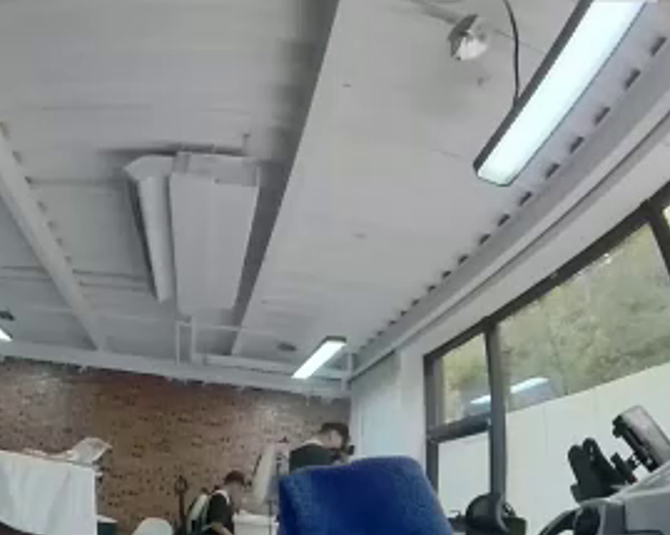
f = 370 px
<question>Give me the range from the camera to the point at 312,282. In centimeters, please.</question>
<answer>The depth is 333.6cm.</answer>
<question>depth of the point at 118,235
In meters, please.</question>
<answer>2.602m.</answer>
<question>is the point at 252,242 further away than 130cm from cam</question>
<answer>Yes</answer>
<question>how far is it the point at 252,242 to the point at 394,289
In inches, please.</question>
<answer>The distance is about 53.0in.</answer>
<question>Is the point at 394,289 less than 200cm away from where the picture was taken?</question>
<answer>No</answer>
